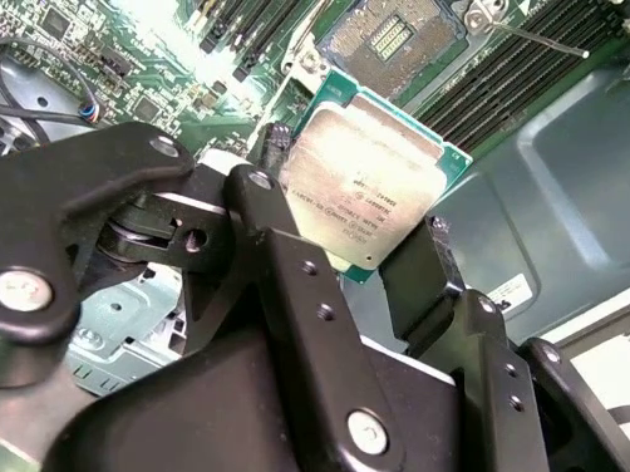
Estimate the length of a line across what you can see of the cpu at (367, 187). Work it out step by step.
Actual size ≈ 4.4 cm
Edges: (297, 138), (417, 222)
Size in pixels = sqrt((417 - 297)^2 + (222 - 138)^2) = 146 px
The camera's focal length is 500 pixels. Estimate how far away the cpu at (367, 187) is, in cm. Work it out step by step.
Distance = focal length * actual size / size in pixels = 500 * 4.4 / 146 = 15.1 cm
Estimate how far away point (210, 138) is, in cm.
29.6
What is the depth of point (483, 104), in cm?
27.7
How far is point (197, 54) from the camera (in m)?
0.263
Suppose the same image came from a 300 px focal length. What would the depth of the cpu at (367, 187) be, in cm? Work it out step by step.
Distance = focal length * actual size / size in pixels = 300 * 4.4 / 146 = 9.0 cm
